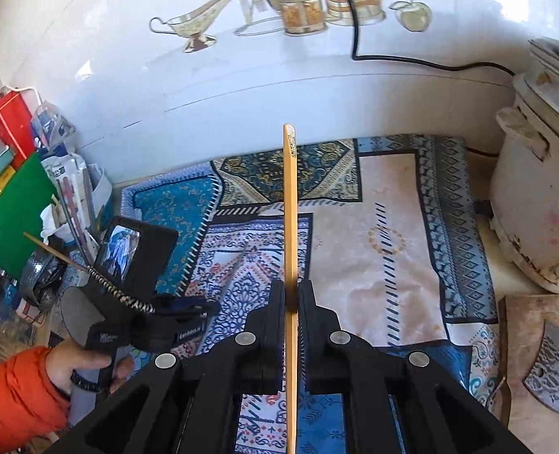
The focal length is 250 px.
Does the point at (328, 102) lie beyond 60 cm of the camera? No.
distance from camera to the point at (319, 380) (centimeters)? 6.6 cm.
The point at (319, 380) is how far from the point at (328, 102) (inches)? 13.7 in.
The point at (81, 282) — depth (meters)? 0.403 m.
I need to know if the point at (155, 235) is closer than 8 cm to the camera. No.
